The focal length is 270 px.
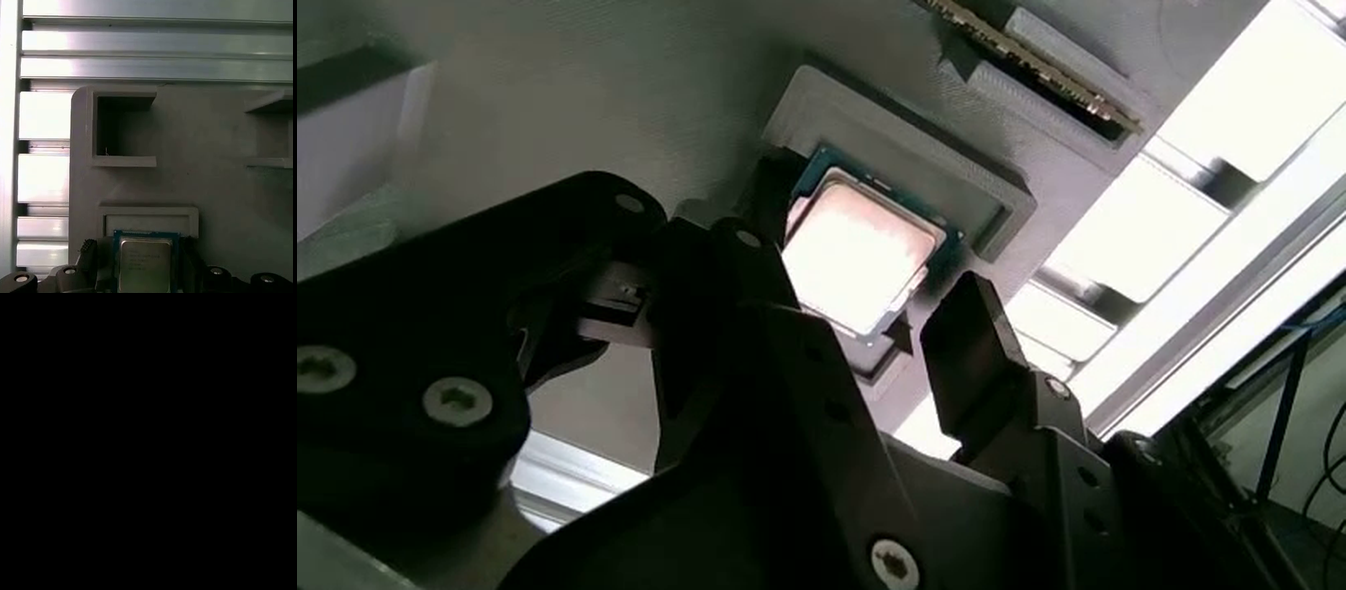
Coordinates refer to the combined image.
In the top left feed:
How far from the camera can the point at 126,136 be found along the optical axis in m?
0.164

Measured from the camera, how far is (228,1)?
0.589ft

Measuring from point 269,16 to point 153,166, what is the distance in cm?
13.5

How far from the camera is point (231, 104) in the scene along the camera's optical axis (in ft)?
0.561

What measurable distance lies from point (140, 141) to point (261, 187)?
80 mm

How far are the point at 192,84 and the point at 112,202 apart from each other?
0.092 meters

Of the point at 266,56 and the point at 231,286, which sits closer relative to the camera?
the point at 231,286

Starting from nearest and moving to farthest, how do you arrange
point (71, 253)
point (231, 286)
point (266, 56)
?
point (231, 286) → point (71, 253) → point (266, 56)

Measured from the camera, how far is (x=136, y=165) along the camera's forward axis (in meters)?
0.126

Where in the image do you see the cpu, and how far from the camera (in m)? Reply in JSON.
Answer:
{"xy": [144, 265], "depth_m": 0.148}

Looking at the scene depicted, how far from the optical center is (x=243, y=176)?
6.69 inches

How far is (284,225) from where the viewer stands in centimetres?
17.2

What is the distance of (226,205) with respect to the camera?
168 millimetres

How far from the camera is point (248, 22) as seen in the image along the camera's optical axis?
18.0cm

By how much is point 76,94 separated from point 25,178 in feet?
0.205

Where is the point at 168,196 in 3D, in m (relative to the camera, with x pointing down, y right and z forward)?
(0.031, 0.013, 0.165)

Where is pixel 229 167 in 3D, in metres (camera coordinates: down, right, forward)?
(0.013, 0.051, 0.169)

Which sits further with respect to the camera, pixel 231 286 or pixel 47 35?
pixel 47 35
